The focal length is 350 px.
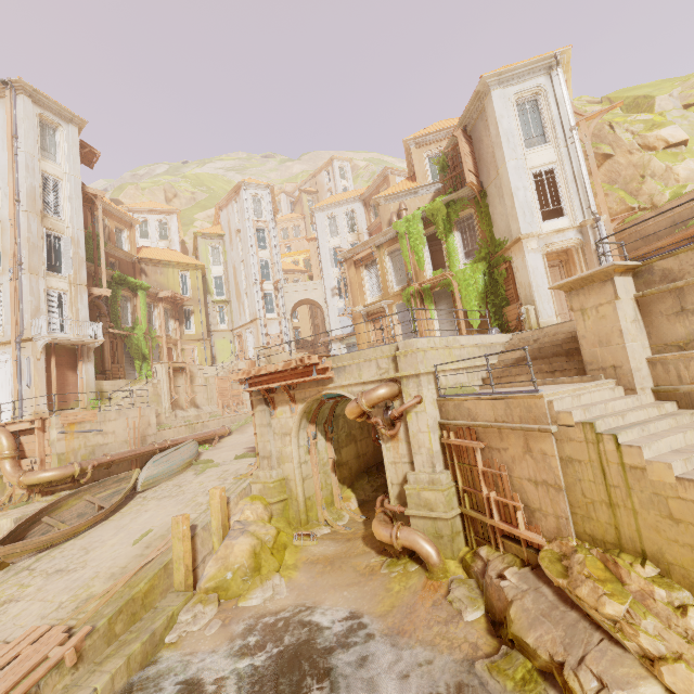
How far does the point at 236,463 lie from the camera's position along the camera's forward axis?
55.9 feet

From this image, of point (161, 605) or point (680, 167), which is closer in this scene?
point (161, 605)

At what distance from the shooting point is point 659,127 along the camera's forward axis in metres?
18.2

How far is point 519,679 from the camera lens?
5977 mm

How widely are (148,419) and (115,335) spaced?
12.2 m

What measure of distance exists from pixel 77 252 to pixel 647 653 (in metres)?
30.5

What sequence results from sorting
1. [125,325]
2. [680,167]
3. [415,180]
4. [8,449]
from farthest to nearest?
[125,325] > [415,180] > [680,167] > [8,449]

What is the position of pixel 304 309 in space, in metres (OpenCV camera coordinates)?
(-6.45, -5.63, 52.22)

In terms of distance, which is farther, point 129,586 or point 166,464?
point 166,464

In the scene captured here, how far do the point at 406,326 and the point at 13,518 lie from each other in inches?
818

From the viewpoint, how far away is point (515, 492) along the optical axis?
26.4ft

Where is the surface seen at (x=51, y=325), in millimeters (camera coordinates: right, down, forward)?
(-16659, -1192, 19562)

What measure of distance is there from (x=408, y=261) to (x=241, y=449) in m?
15.5

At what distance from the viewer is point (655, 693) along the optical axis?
4926mm

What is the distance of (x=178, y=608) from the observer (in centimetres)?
913

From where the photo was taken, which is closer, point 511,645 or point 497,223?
point 511,645

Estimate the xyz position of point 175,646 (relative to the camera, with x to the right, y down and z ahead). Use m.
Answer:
(-4.19, 7.32, 8.47)

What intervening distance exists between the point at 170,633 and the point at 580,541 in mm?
9767

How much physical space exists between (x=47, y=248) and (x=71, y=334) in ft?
18.2

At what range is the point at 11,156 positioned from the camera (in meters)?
20.7

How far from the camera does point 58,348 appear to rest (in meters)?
21.0

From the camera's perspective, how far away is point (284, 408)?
13.8 metres

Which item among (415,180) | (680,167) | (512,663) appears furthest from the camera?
(415,180)
